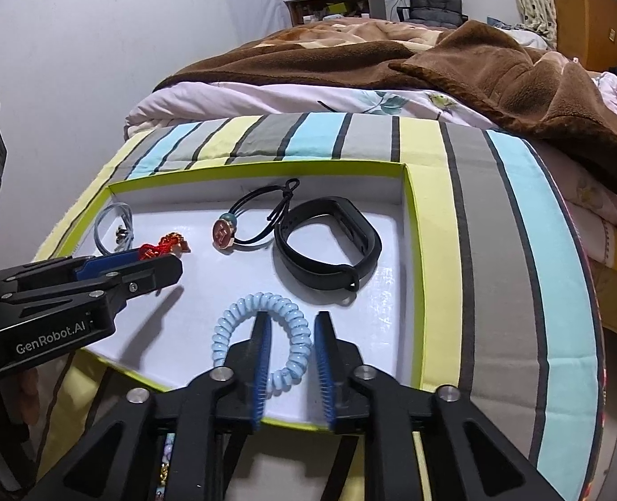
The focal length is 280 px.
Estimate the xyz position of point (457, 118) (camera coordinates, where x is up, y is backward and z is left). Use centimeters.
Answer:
(20.0, -33.9, -23.0)

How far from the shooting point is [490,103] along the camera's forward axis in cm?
32.7

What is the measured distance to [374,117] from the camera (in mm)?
263

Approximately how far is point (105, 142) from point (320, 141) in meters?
1.258

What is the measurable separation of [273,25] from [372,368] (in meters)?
2.337

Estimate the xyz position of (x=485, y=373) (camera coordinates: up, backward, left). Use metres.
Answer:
(-0.062, -0.108, -0.091)

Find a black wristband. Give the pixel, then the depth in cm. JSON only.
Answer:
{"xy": [328, 246], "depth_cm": 17.0}

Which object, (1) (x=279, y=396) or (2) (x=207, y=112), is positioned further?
(2) (x=207, y=112)

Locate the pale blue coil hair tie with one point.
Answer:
(299, 333)

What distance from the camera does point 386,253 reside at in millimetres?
161

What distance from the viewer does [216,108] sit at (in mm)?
476

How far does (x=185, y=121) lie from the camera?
516 millimetres

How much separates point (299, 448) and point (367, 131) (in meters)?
0.259

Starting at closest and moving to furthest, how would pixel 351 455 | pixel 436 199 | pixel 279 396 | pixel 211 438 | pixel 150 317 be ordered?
pixel 211 438 < pixel 351 455 < pixel 279 396 < pixel 150 317 < pixel 436 199

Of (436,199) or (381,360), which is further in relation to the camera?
(436,199)

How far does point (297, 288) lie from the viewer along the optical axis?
156 millimetres

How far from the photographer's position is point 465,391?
0.106m

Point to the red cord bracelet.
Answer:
(163, 244)

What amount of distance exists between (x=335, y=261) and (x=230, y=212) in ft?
0.276

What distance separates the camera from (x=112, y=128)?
3.138 ft
